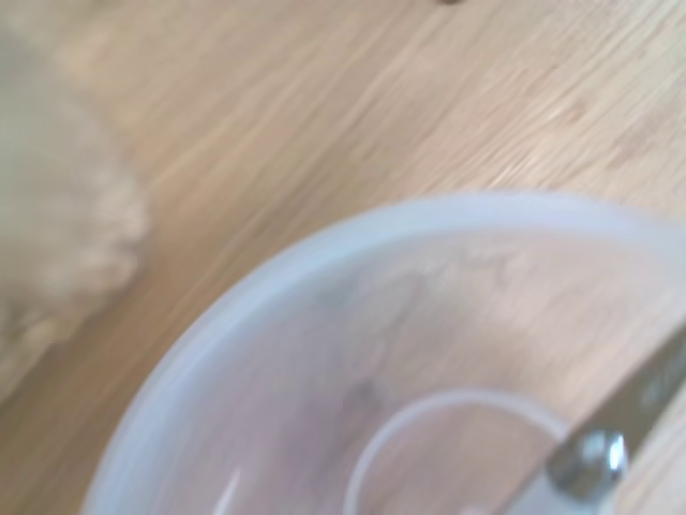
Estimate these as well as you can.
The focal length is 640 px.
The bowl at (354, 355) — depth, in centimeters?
Its depth is about 20.1 centimeters.

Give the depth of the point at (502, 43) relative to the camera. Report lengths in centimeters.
Estimated at 21.2 centimeters.

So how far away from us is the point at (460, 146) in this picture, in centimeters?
The point at (460, 146) sits about 21.0 centimeters away.

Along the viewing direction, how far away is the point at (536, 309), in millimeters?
Around 197 millimeters.

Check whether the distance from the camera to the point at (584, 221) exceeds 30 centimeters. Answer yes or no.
no

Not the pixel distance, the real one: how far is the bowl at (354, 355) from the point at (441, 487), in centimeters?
I get 4.7 centimeters.

